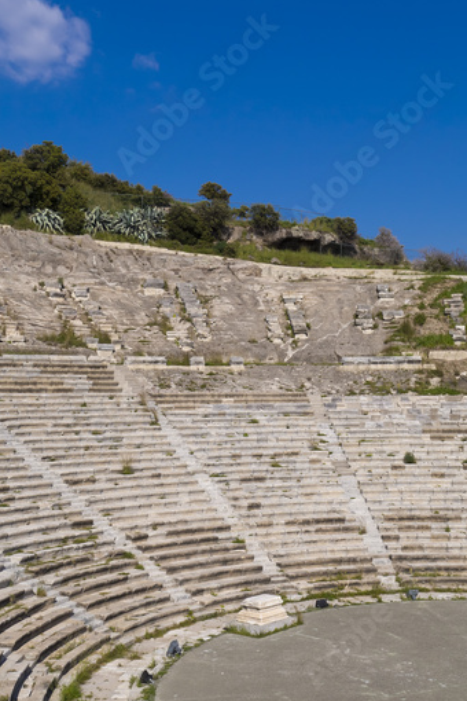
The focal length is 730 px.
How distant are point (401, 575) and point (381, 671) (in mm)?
5993

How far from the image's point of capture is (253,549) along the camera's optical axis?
1877cm

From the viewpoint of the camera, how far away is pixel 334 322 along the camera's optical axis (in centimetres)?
3223

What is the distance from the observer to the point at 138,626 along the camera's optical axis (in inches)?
594

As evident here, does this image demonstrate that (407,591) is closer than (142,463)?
Yes

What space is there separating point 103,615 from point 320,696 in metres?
5.22

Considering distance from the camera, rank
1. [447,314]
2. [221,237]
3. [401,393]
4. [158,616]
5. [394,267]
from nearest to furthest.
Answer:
[158,616] → [401,393] → [447,314] → [394,267] → [221,237]

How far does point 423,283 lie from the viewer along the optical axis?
111 ft

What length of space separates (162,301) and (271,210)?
849 inches

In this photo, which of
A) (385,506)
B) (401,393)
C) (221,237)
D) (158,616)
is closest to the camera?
(158,616)

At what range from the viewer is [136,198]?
50.1 metres

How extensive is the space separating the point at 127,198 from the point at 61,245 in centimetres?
1691

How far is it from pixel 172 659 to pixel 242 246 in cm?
3248

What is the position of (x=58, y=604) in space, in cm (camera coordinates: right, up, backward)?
(-349, -508, -1461)

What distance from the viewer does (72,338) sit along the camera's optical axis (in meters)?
28.4

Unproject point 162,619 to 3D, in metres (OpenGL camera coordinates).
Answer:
(-1.51, -5.79, -15.59)

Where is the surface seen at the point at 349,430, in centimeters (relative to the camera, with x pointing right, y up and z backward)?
(401, -278, -2480)

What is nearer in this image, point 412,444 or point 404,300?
point 412,444

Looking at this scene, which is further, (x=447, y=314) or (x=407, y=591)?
(x=447, y=314)

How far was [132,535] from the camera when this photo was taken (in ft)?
59.2

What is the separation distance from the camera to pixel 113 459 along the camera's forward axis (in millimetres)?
21191

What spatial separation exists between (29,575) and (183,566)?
12.8 feet

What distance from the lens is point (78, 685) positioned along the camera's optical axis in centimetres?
1261
